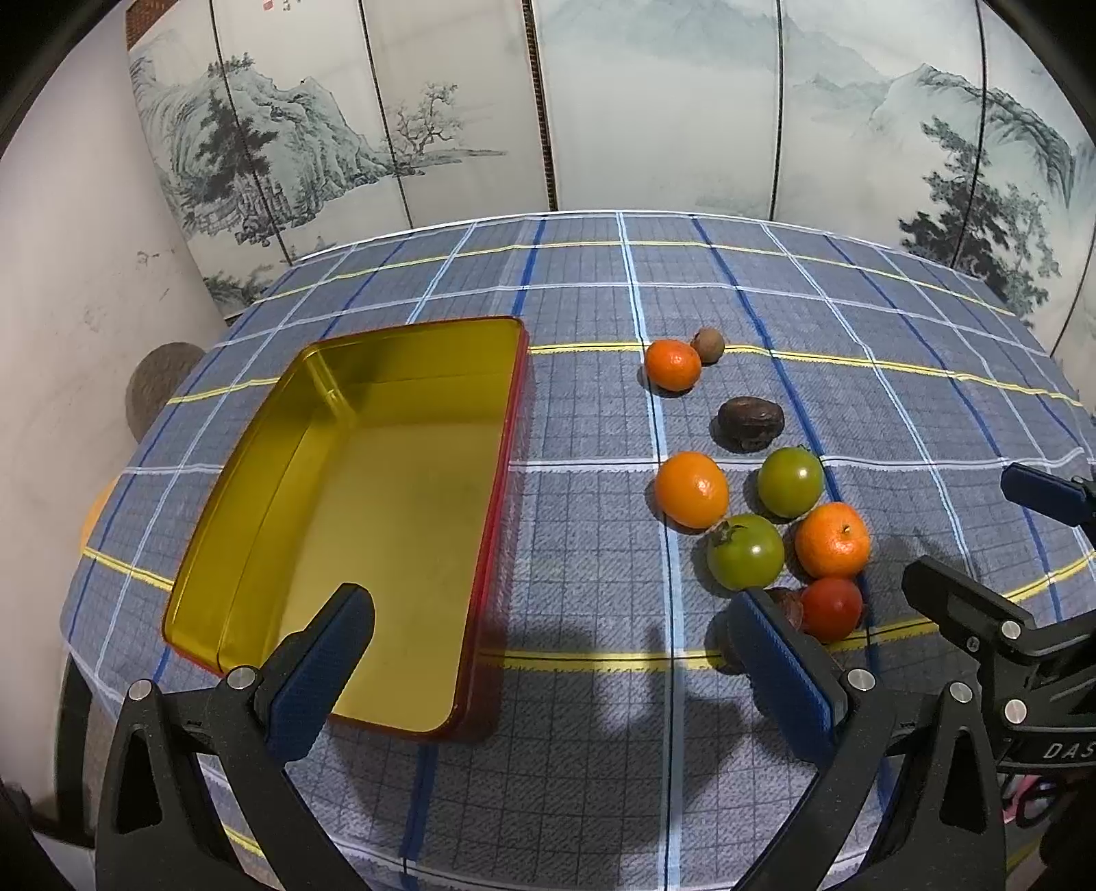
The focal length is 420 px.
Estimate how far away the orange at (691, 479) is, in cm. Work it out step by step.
Actual size ≈ 3.6 cm
Edges: (691, 452), (691, 528)
Size in pixels = 528 - 452 = 76 px
Depth = focal length * actual size / size in pixels = 420 * 3.6 / 76 = 19.9 cm
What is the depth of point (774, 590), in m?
0.155
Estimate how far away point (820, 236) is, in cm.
45.9
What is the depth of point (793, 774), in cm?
12.0
